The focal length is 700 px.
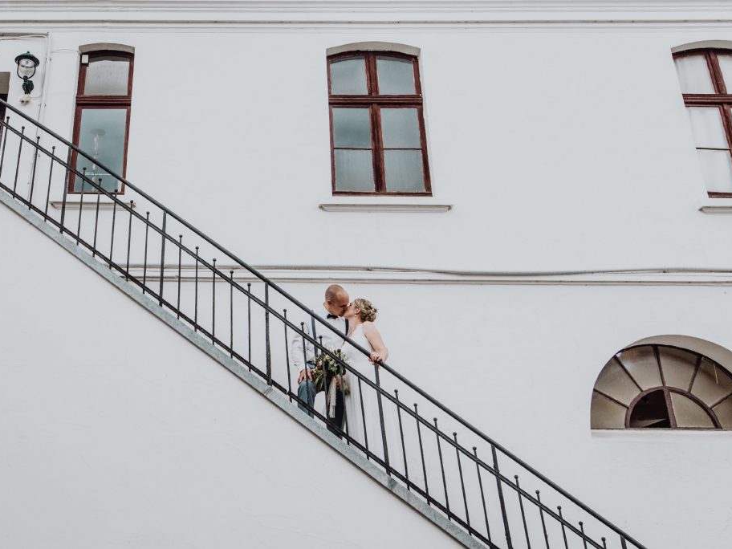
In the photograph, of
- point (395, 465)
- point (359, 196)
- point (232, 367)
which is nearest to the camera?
point (232, 367)

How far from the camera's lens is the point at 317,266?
6.90 meters

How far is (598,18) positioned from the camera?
821 cm

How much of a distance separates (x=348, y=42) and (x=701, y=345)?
502 cm

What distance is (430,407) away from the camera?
6.50 m

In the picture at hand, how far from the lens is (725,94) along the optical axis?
812 centimetres

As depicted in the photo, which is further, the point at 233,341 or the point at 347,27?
the point at 347,27

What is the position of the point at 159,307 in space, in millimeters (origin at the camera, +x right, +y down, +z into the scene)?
(-1562, 246, 5233)

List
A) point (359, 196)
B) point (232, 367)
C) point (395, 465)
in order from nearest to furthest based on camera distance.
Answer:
1. point (232, 367)
2. point (395, 465)
3. point (359, 196)

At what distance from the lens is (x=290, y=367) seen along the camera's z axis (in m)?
6.60

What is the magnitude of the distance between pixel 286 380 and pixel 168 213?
76.0 inches

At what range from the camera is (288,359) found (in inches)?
232

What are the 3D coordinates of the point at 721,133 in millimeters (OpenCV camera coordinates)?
(4053, -1604, 7997)

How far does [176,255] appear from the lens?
688 cm

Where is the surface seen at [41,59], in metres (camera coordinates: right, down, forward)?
(-3.64, -2.41, 7.74)

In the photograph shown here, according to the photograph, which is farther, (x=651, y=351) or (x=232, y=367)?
(x=651, y=351)

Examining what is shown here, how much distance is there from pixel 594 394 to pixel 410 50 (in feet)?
14.3

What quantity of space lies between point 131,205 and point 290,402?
2.93 m

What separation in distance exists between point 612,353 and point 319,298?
2.93 m

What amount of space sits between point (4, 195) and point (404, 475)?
13.2ft

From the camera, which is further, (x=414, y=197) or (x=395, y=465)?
(x=414, y=197)

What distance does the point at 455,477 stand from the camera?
20.6 feet

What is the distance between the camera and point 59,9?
7.94m
